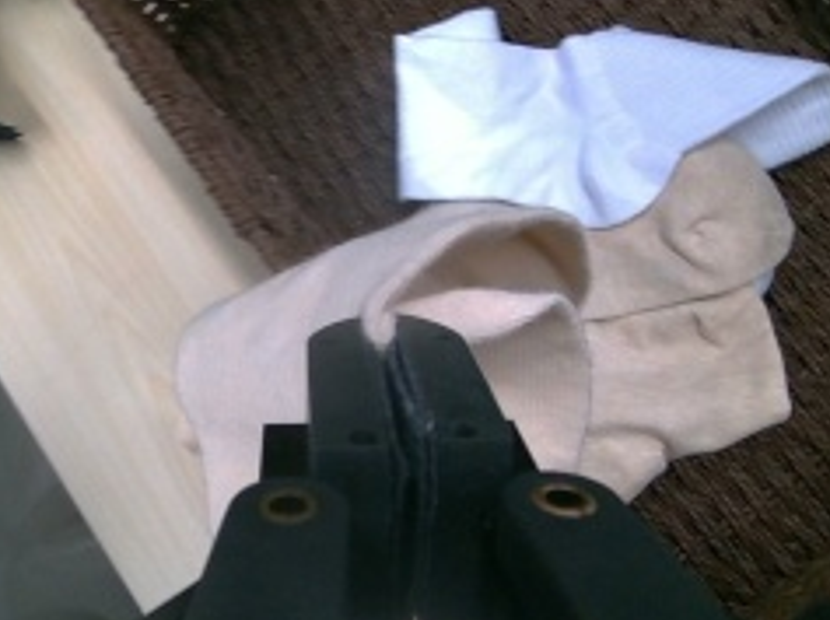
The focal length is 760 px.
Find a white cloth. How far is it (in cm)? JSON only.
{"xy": [555, 127], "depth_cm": 33.6}
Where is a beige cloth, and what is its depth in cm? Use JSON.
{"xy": [614, 324], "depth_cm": 31.7}
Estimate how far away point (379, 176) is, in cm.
36.5
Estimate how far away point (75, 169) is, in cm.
40.6
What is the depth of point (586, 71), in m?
0.333
